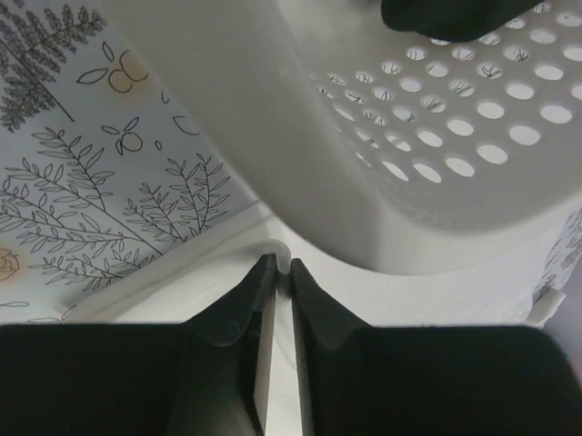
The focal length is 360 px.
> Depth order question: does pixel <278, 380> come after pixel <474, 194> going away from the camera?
Yes.
